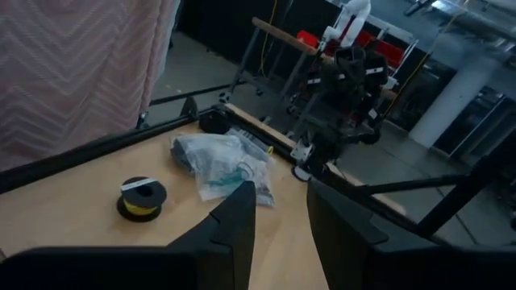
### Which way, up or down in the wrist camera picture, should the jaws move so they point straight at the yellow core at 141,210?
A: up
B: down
B: down

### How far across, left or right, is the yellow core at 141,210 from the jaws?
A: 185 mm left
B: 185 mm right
A: 185 mm left

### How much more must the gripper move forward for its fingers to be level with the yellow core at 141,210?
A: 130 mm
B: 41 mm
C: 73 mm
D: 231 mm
D: 231 mm

